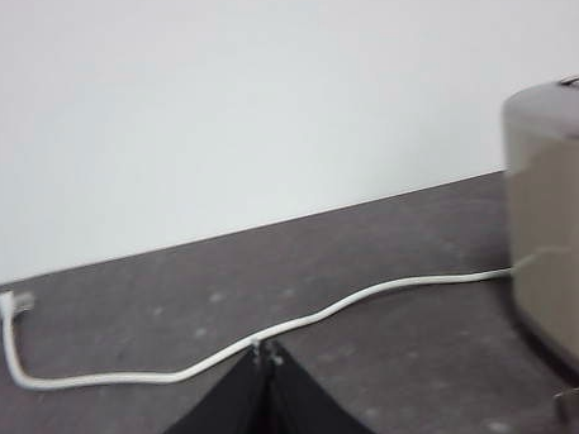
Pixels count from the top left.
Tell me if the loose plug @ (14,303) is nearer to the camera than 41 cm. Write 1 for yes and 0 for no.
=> 0
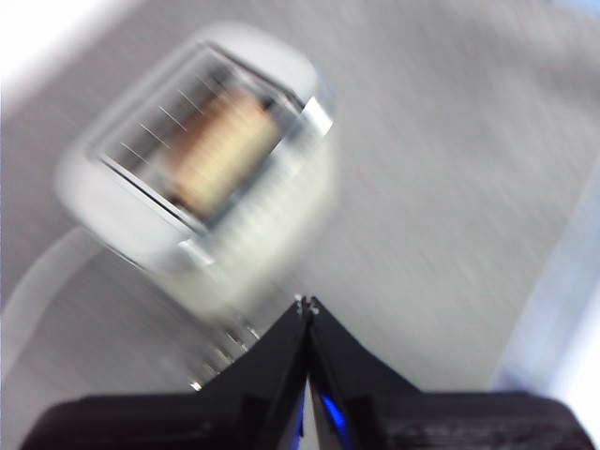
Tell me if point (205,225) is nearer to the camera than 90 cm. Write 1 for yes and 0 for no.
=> 1
